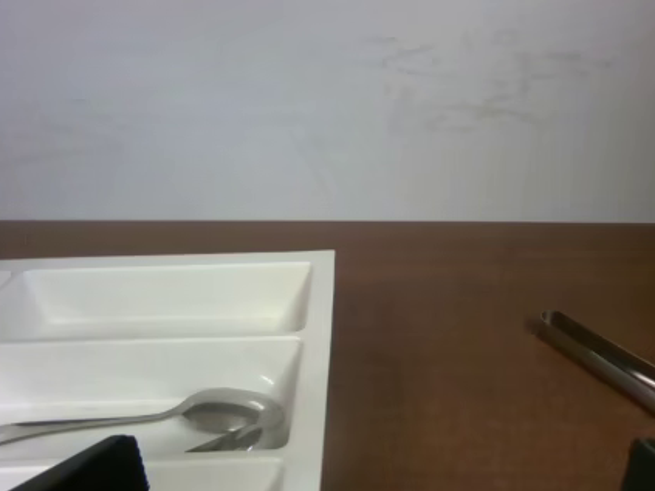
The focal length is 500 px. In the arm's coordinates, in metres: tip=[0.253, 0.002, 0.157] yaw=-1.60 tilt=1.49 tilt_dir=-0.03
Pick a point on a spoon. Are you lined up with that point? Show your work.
Spoon: at (222, 409)
Where the gripper would land, going straight down: below the picture
Offset right in the picture ≈ -0.103 m
Offset up in the picture ≈ 0.179 m
Picture right, in the arm's axes = (cos(yaw), sin(yaw)) = (cos(-1.60), sin(-1.60)) = (-0.029, -1.000)
Picture up, in the arm's axes = (-sin(yaw), cos(yaw)) = (1.000, -0.029)
Move = offset right · picture right + offset up · picture up = -0.103 · (-0.029, -1.000) + 0.179 · (1.000, -0.029) = (0.182, 0.098) m
New position = tip + move = (0.253, 0.002) + (0.182, 0.098) = (0.435, 0.100) m
Distance to move = √(0.182² + 0.098²) = 0.207 m
Lined up (within 0.02 m)? 0.207 ≥ 0.02, so no
